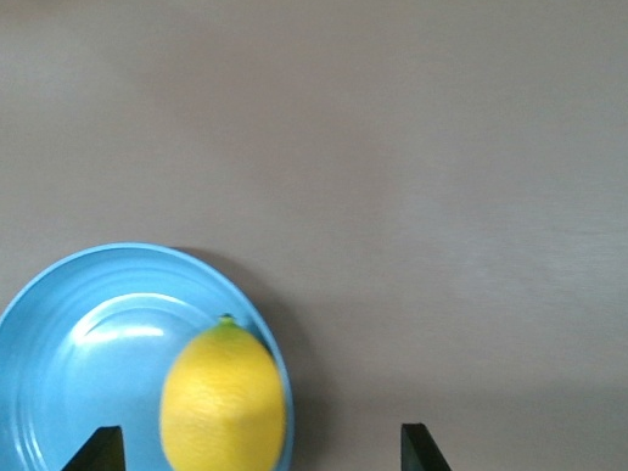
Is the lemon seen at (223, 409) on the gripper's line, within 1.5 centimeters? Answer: No
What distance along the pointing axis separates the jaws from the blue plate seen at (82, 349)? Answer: About 12.8 centimeters, forward only.
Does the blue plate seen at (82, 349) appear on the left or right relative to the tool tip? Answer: left
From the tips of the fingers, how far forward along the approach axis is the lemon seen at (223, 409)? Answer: About 6.1 centimeters.
